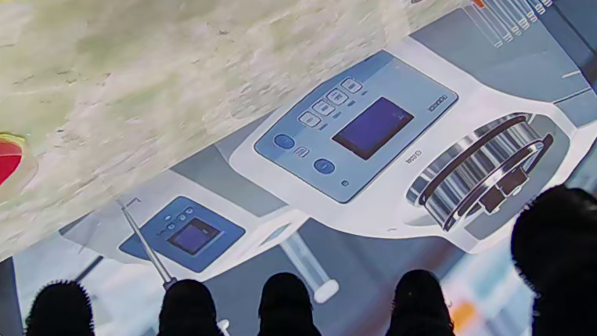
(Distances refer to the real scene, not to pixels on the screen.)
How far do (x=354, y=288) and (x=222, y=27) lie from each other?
426mm

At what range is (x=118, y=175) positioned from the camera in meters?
0.44

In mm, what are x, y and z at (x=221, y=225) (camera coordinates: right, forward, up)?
(-106, 578, -79)

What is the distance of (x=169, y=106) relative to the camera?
35.5 cm

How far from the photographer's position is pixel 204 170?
0.60 meters

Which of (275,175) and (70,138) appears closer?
(70,138)

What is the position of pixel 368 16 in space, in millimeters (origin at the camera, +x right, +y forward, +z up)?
(79, 489, 172)

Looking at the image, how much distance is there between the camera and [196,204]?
580 mm

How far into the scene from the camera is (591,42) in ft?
3.20

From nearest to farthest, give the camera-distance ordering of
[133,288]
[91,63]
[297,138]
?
[91,63] → [133,288] → [297,138]

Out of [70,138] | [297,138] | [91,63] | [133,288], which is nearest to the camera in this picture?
[91,63]

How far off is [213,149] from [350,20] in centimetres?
27.1

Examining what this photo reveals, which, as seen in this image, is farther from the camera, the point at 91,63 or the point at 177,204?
the point at 177,204

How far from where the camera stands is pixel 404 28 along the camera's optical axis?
682 mm

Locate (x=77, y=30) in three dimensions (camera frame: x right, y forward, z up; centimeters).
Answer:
(-10.5, 19.9, 6.5)

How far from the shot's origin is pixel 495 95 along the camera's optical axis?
0.82m

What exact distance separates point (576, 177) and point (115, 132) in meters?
0.82

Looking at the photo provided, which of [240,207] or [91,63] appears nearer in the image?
[91,63]

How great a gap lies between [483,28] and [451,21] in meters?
0.08

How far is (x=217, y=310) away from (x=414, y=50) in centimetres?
56.6

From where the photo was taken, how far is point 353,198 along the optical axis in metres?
0.64

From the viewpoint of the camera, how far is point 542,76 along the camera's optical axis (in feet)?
2.90

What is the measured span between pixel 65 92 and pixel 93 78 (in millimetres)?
17
